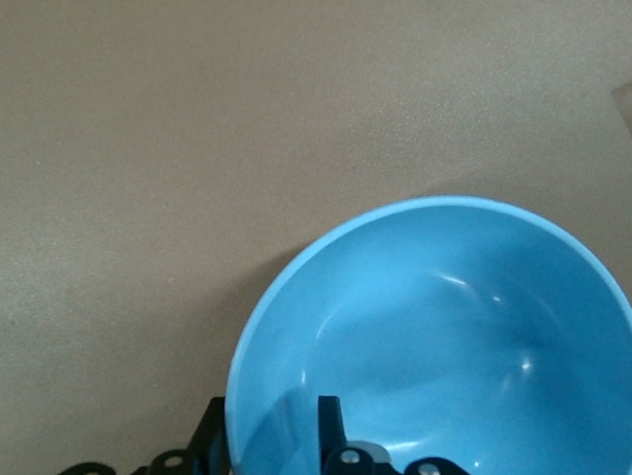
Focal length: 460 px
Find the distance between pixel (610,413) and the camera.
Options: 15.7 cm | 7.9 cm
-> 15.7 cm
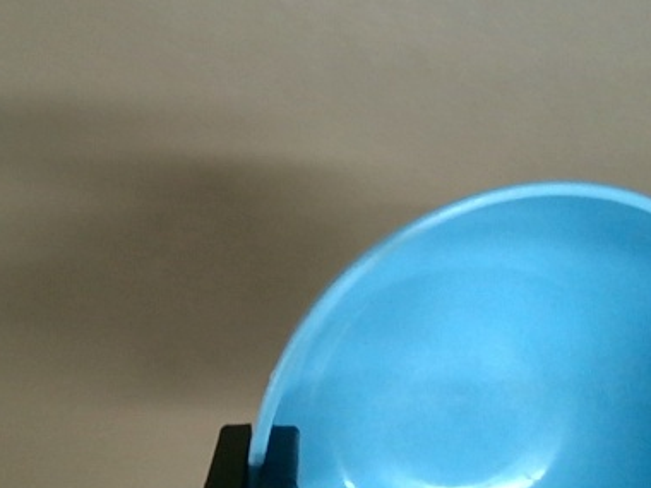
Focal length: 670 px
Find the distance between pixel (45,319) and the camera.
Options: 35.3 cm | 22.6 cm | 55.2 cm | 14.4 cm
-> 35.3 cm
